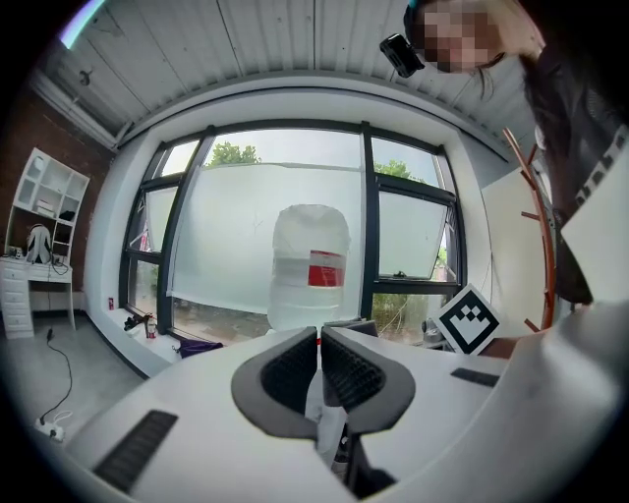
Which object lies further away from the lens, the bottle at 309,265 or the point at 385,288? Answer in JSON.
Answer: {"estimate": "point at 385,288"}
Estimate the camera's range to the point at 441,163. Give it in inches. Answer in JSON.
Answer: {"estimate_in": 45.4}
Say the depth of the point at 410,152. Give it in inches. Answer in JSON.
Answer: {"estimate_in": 47.8}
